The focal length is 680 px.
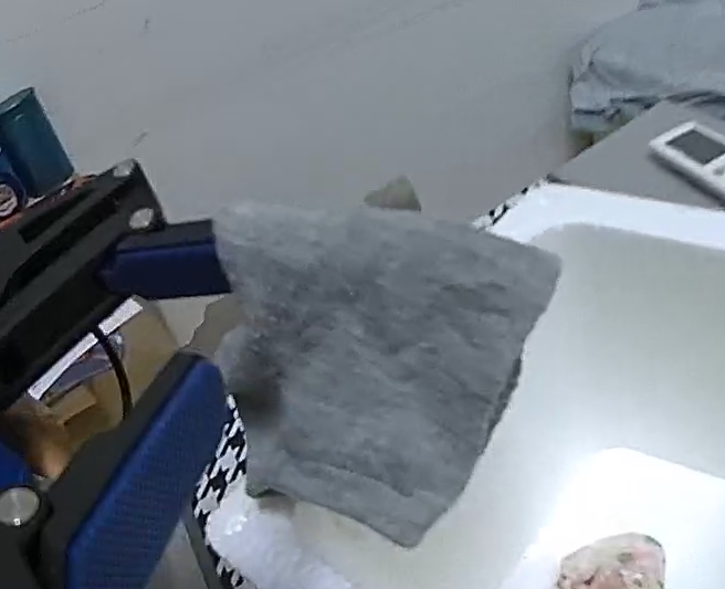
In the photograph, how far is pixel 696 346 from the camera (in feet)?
0.75

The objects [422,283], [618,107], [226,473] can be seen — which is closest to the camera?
[422,283]

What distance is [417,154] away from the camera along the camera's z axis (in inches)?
50.41

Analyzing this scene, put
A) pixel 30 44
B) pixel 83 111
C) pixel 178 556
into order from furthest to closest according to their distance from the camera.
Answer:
pixel 83 111
pixel 30 44
pixel 178 556

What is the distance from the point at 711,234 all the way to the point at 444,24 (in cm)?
108.1

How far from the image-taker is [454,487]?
148 mm

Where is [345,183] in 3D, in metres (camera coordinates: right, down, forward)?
(-0.033, -0.203, 1.252)

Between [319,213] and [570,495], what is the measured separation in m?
0.22

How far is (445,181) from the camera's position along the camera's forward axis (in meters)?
1.34

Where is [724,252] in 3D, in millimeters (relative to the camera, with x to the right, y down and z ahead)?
(115, -10, 194)

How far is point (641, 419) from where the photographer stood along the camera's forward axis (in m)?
0.28

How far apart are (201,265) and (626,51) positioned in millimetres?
1254

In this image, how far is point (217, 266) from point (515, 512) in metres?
0.19

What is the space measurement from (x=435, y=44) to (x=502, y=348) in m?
1.14

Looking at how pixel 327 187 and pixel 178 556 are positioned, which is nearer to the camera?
pixel 178 556

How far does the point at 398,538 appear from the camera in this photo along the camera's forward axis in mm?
148

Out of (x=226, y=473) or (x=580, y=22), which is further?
(x=580, y=22)

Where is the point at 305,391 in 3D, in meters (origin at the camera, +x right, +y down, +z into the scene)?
(-0.013, 0.022, 0.154)

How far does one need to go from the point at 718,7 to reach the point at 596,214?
1261 mm

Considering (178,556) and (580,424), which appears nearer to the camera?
(580,424)

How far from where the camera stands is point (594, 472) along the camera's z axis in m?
0.31

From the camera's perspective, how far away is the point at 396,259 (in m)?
0.14

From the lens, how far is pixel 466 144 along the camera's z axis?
131.6 cm
